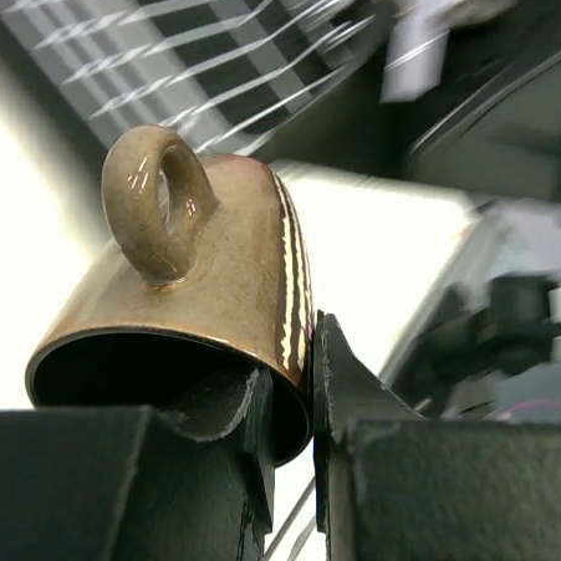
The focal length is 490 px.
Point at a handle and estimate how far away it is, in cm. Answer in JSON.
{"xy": [159, 246], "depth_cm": 9.3}
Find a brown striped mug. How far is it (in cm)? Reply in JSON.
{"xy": [198, 286], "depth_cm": 10.0}
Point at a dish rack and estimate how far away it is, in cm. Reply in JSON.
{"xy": [212, 51], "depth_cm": 43.8}
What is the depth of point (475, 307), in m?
0.628
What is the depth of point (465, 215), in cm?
71.1
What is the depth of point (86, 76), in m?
0.352
